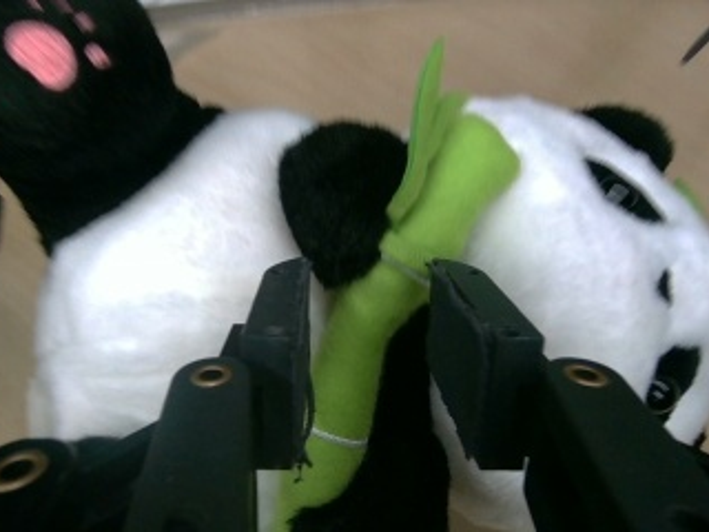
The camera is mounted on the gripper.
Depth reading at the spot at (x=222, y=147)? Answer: It's roughly 123 millimeters from the lens.
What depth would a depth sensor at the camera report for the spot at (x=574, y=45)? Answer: I'd say 287 millimeters.
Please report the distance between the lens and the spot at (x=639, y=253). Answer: Estimated at 113 millimeters.
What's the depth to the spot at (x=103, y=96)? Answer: Around 98 millimeters.
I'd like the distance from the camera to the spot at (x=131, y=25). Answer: It's about 100 millimeters away.
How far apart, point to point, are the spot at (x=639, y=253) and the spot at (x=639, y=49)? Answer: Close to 237 millimeters.
